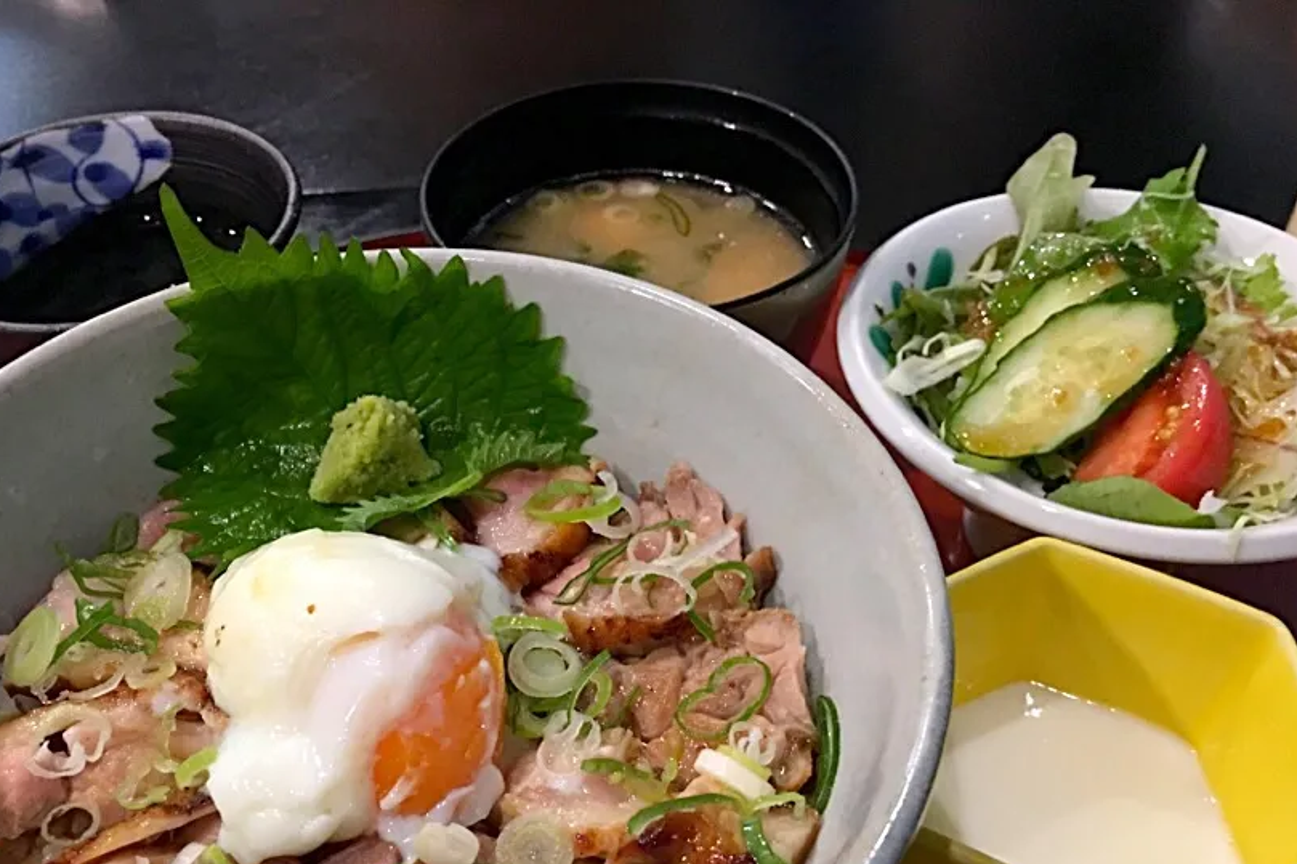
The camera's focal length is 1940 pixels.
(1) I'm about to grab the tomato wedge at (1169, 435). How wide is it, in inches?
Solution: 1.0
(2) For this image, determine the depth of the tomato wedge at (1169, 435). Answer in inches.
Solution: 16.0
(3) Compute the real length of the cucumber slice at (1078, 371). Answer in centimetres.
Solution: 6.1
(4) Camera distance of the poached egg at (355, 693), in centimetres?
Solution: 30.4
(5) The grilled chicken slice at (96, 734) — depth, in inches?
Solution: 12.3
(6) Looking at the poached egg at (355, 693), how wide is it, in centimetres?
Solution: 5.3
